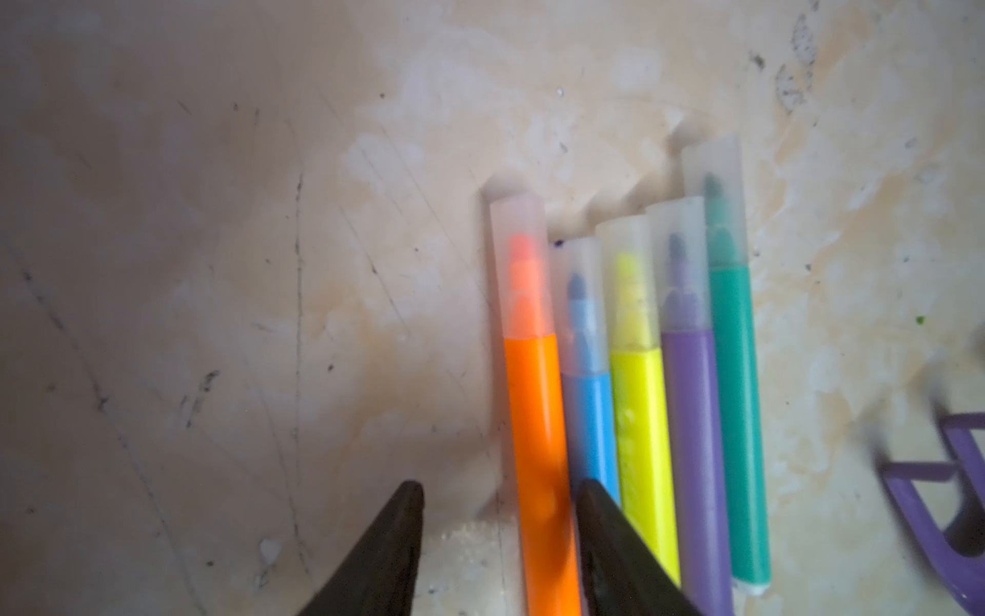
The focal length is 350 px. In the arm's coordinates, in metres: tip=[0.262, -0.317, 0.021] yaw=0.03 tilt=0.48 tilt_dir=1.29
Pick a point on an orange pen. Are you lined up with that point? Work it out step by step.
Orange pen: at (535, 427)
Going straight down, the gripper lands at: (492, 480)
Offset right in the picture ≈ 0.011 m
Offset up in the picture ≈ 0.019 m
Picture right, in the arm's axes = (cos(yaw), sin(yaw)) = (cos(0.03), sin(0.03)) = (1.000, 0.030)
Picture up, in the arm's axes = (-sin(yaw), cos(yaw)) = (-0.030, 1.000)
Move = offset right × picture right + offset up × picture up = 0.011 × (1.000, 0.030) + 0.019 × (-0.030, 1.000) = (0.010, 0.019) m
New position = tip + move = (0.262, -0.317) + (0.010, 0.019) = (0.272, -0.298) m
Distance to move = √(0.010² + 0.019²) = 0.021 m
Lined up (within 0.02 m)? 0.021 ≥ 0.02, so no
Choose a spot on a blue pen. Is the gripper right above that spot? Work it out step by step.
Blue pen: at (591, 416)
Going straight down, the gripper lands at: (492, 480)
Offset right in the picture ≈ 0.027 m
Offset up in the picture ≈ 0.021 m
Picture right, in the arm's axes = (cos(yaw), sin(yaw)) = (cos(0.03), sin(0.03)) = (1.000, 0.030)
Picture up, in the arm's axes = (-sin(yaw), cos(yaw)) = (-0.030, 1.000)
Move = offset right × picture right + offset up × picture up = 0.027 × (1.000, 0.030) + 0.021 × (-0.030, 1.000) = (0.026, 0.022) m
New position = tip + move = (0.262, -0.317) + (0.026, 0.022) = (0.288, -0.295) m
Distance to move = √(0.026² + 0.022²) = 0.034 m
Lined up (within 0.02 m)? 0.034 ≥ 0.02, so no
